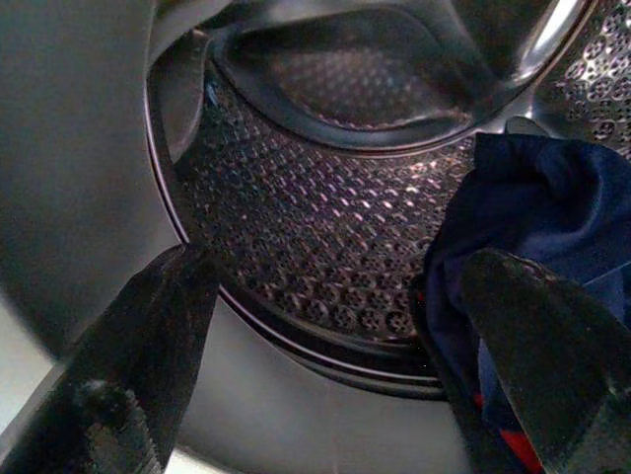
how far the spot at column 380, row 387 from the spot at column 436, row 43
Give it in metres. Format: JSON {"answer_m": 0.417}
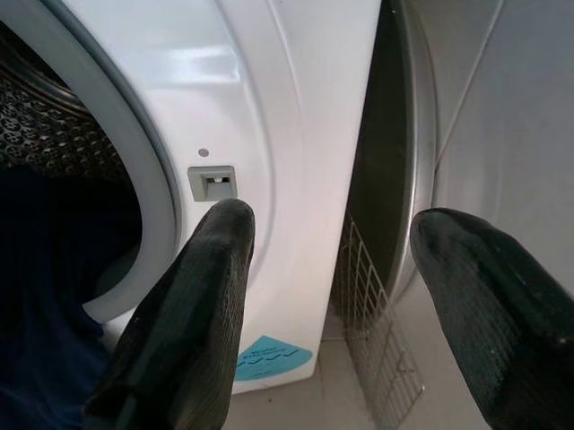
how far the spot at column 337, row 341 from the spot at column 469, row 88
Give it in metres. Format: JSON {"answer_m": 0.482}
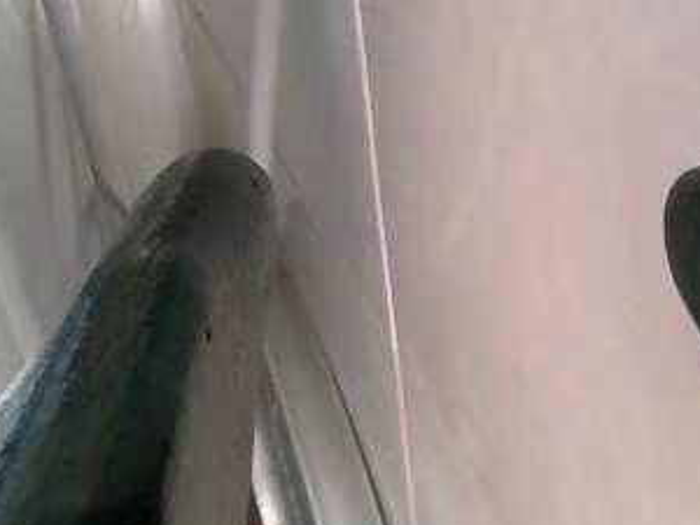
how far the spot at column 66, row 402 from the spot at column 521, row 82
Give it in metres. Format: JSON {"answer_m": 0.147}
